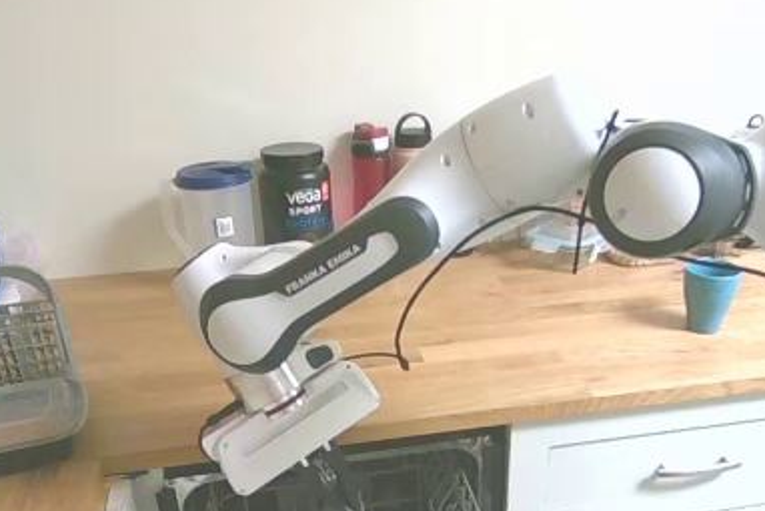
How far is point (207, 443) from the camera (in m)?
0.888
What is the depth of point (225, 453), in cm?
88.1
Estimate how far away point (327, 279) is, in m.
0.715
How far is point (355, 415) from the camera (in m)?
0.935
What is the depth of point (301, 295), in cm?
72.4
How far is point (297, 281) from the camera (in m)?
0.719
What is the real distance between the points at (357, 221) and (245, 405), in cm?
28.7
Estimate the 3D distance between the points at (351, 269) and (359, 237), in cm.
3.0
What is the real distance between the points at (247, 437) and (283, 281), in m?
0.240
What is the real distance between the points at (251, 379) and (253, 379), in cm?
0.2
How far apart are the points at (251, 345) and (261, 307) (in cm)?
3.9
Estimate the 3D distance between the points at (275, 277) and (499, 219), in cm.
21.0
